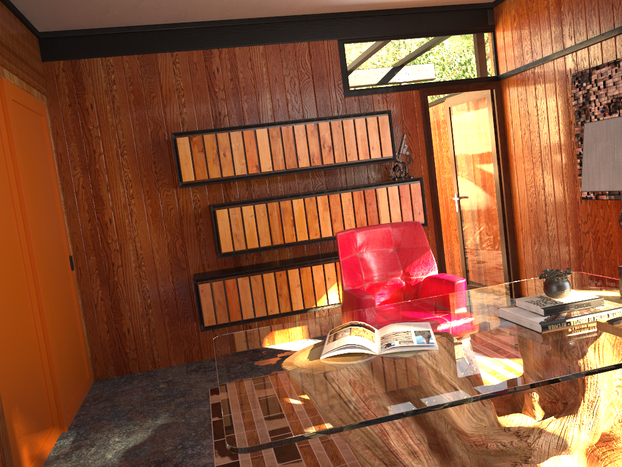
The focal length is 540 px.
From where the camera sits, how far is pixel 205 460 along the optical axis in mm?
2635

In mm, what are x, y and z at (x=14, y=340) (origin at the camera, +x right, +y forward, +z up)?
(-1486, 2697, -534)

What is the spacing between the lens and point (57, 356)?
3234mm

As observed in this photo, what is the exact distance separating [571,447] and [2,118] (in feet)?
10.4

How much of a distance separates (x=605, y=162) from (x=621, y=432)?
1041 mm

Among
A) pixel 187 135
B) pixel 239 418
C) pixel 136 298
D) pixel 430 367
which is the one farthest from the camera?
pixel 136 298

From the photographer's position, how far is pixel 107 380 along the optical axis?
4.06m

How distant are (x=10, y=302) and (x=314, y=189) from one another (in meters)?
2.36

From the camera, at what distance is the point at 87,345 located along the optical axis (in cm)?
401

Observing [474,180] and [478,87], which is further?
[474,180]

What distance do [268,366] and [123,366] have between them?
102 inches

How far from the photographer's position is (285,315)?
406 cm

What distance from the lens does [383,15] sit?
4.37 metres

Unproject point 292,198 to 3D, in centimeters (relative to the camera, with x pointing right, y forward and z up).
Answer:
(-14, 402, 26)

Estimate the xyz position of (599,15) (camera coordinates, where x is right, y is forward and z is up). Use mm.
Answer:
(1852, 3462, 1399)

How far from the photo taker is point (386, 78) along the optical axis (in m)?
4.44

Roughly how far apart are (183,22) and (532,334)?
11.0ft

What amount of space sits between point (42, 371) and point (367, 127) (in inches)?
107

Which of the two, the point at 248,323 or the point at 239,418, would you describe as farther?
the point at 248,323

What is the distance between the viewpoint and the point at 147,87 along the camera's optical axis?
403 cm

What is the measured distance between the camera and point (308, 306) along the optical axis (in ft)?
13.4

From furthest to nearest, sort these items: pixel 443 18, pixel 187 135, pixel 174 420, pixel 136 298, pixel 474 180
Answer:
pixel 474 180, pixel 443 18, pixel 136 298, pixel 187 135, pixel 174 420

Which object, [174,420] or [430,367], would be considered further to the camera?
[174,420]
